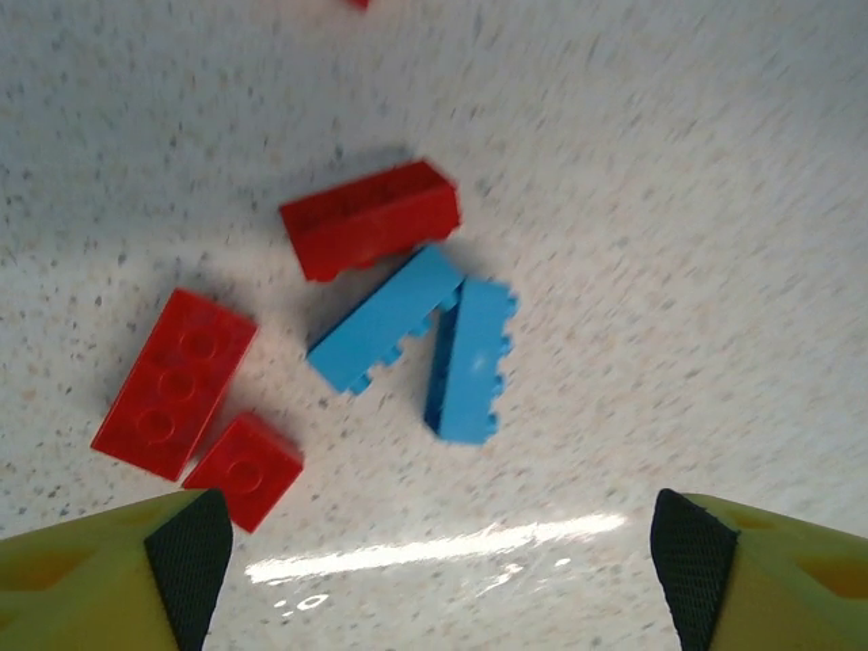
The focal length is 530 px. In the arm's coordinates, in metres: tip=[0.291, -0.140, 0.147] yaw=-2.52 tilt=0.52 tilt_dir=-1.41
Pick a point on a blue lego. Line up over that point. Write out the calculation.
Blue lego: at (423, 285)
Where the gripper would land: (364, 402)
Error right in the image ≈ 0.019 m
Error up in the image ≈ 0.048 m
Image right, in the arm's axes = (cos(yaw), sin(yaw)) = (cos(-2.52), sin(-2.52)) = (-0.813, -0.582)
Image up, in the arm's axes = (-sin(yaw), cos(yaw)) = (0.582, -0.813)
Move = error right × image right + error up × image up = 0.019 × (-0.813, -0.582) + 0.048 × (0.582, -0.813) = (0.012, -0.050) m
Goal = tip + move = (0.291, -0.140) + (0.012, -0.050) = (0.303, -0.190) m
Distance to move = √(0.012² + (-0.050)²) = 0.051 m
Lined up to begin with (within 0.02 m)? 0.051 ≥ 0.02, so no
